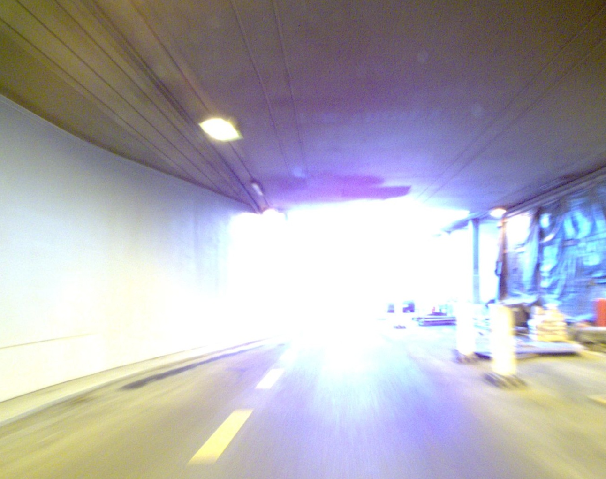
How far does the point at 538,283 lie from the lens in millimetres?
13464

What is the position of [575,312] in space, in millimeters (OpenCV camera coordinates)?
(7777, 2044, 11224)

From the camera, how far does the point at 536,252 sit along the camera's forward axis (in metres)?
13.6

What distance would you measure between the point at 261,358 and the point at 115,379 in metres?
3.48

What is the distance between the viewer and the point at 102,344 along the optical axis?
28.1 ft

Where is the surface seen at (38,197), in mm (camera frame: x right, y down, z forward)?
(-4117, -603, 7359)

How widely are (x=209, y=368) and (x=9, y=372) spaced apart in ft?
13.0

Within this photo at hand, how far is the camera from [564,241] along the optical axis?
39.7 ft

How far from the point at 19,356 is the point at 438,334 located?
12.0 metres

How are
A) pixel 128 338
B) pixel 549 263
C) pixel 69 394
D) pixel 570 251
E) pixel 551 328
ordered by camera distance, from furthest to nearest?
pixel 549 263 → pixel 570 251 → pixel 551 328 → pixel 128 338 → pixel 69 394

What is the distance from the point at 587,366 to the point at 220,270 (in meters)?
9.54

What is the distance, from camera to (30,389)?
22.2 feet

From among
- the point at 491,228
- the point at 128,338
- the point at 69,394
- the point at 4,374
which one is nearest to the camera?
the point at 4,374

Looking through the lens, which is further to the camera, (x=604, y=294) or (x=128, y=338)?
(x=604, y=294)

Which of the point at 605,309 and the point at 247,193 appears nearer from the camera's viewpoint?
the point at 605,309

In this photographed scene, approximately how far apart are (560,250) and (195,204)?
1067 centimetres

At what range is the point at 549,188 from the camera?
1190 cm

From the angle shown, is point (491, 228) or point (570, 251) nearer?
point (570, 251)

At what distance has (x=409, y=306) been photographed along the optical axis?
81.8 feet

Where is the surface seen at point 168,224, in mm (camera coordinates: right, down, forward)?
(-3150, -277, 10724)

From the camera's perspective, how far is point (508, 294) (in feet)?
51.8

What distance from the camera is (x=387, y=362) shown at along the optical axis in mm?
9306

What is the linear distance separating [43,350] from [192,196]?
5.58 metres
